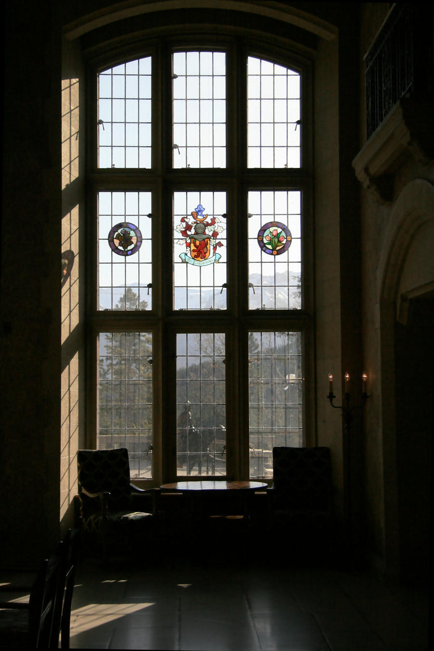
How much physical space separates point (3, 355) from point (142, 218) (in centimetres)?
234

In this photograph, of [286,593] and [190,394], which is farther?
[190,394]

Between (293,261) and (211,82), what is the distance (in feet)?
7.80

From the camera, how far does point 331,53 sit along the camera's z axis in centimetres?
700

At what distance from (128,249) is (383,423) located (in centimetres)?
359

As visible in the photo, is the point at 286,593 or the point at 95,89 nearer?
the point at 286,593

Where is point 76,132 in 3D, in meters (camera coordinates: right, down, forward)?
(-1.59, -2.18, 7.23)

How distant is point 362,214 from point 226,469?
3.24 meters

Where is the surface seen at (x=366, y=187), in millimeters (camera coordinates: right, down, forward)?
(1313, -1207, 5598)

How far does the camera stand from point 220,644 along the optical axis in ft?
14.1

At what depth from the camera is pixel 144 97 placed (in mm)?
7672

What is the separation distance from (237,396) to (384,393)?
6.72 feet

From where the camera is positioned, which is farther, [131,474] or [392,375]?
[131,474]

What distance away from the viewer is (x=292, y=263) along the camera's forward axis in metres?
7.65

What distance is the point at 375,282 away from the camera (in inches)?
241

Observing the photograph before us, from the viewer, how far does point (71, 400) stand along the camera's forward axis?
22.6ft

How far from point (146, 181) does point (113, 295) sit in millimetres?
1412

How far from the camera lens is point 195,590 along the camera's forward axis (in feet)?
18.0

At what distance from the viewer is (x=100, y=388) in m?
7.45

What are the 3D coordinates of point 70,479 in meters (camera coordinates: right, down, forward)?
(-1.56, 1.64, 6.81)

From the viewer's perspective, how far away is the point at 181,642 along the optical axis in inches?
170
